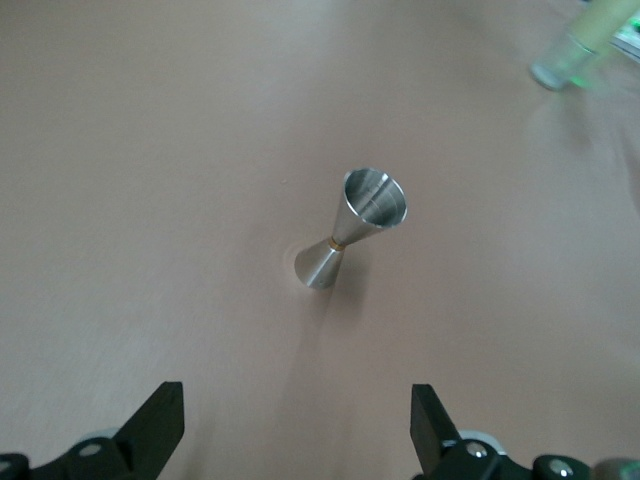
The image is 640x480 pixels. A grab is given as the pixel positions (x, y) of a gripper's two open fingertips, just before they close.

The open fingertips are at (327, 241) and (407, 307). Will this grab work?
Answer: No

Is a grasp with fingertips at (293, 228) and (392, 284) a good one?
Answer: No

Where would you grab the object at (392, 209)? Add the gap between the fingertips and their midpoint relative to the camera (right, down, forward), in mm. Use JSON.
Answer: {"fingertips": [[321, 186], [395, 249]], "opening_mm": 71, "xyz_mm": [25, -19, 281]}

